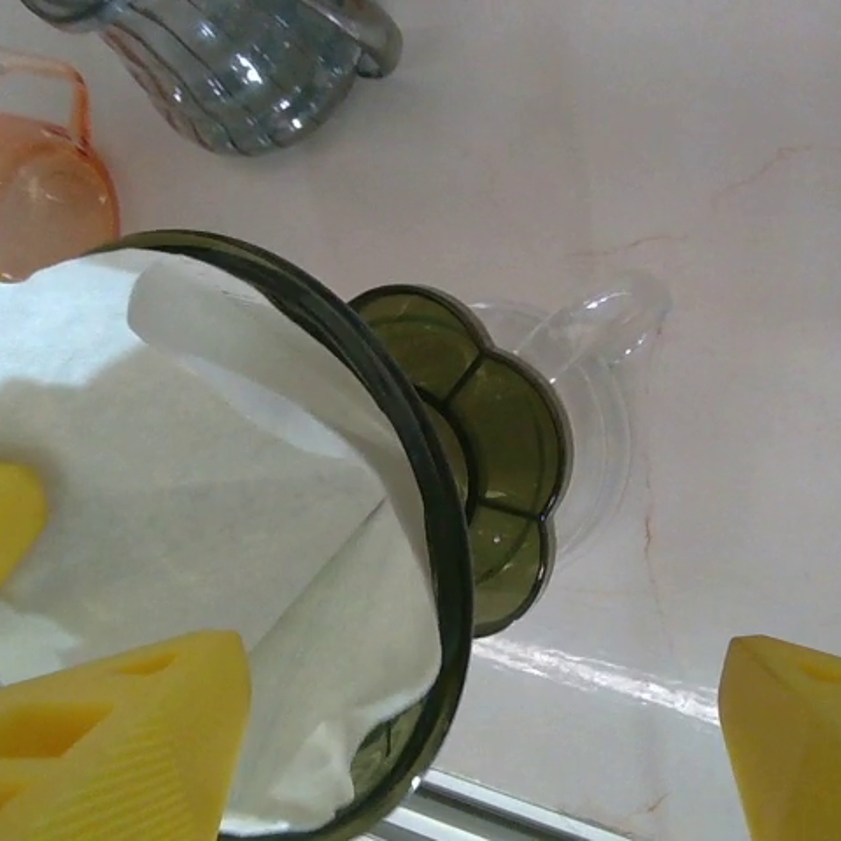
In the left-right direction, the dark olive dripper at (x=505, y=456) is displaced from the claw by 0.5 cm to the right.
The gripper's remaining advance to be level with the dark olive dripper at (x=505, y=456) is 8.2 cm.
